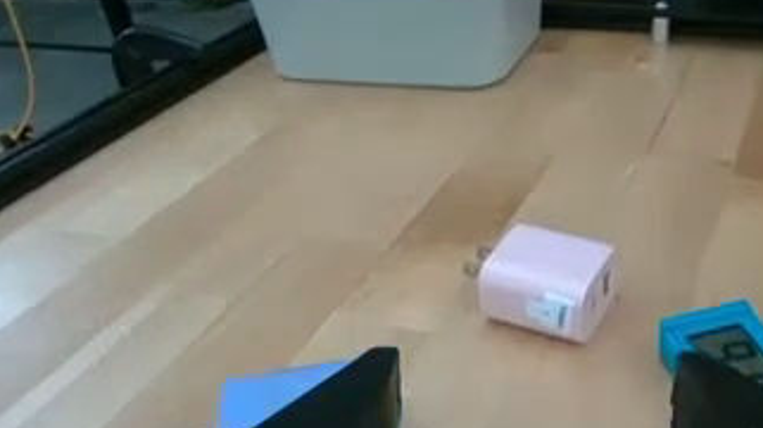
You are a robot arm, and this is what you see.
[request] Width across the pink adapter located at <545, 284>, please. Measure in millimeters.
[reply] 53 millimeters
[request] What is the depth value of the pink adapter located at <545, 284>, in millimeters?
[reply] 290 millimeters
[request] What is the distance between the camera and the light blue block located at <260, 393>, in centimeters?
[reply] 25.2 centimeters
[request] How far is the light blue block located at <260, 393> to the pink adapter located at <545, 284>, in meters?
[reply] 0.110 meters
